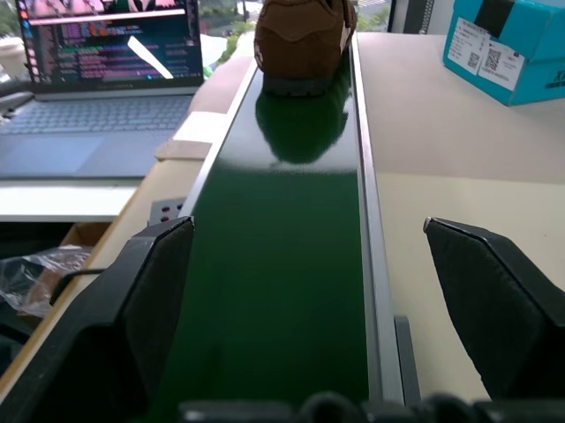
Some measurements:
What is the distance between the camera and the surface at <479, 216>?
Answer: 9.3in
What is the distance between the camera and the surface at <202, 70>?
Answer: 23.0in
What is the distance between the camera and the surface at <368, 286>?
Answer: 5.3in
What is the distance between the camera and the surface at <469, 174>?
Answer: 10.9in
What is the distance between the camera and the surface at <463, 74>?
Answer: 16.4in
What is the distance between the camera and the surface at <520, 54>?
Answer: 13.3in
